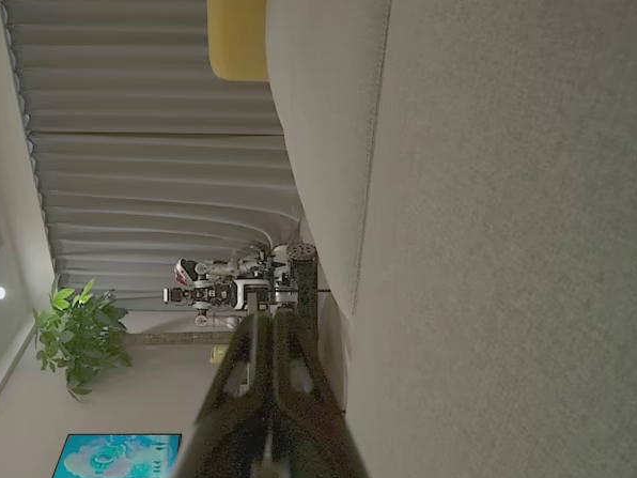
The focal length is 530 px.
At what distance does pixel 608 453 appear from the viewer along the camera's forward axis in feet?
0.61

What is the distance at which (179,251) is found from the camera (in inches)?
174.01

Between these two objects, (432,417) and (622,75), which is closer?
(622,75)

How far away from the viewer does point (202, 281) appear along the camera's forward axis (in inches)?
131.46

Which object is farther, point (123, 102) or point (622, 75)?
point (123, 102)

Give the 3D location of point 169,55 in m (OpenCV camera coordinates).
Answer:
(-1.059, -1.298, 3.752)

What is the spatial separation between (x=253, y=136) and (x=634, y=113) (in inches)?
157.65

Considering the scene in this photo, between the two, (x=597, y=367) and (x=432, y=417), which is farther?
(x=432, y=417)

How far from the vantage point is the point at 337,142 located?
77.6 cm

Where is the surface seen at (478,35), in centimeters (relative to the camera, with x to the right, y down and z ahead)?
(7.4, -9.4, 26.3)

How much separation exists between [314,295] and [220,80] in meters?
1.78

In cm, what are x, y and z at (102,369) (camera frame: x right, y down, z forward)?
(-164.9, 99.3, 381.4)

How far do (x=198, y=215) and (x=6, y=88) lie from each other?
165.6 centimetres

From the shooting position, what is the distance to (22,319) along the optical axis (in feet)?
13.87

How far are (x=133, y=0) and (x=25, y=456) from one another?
121.27 inches

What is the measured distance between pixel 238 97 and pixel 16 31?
63.13 inches

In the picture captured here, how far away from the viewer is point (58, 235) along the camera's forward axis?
166.58 inches

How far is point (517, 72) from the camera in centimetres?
23.0

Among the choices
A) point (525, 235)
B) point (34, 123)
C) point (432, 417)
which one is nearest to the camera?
point (525, 235)

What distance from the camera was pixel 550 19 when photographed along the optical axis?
8.29 inches

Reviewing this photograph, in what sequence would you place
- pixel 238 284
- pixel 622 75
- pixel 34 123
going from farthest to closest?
pixel 34 123 → pixel 238 284 → pixel 622 75

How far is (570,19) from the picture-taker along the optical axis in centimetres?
20.0

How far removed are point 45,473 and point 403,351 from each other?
3.38 metres
